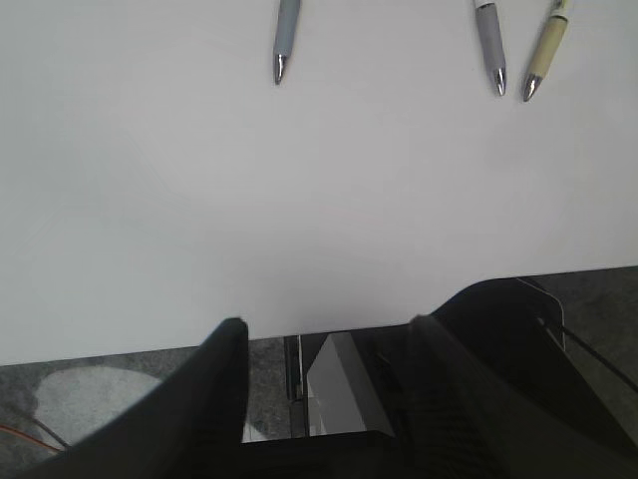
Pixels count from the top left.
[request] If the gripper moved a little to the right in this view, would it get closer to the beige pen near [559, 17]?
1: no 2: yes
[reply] 2
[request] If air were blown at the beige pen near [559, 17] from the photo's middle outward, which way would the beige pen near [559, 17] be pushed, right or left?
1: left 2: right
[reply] 2
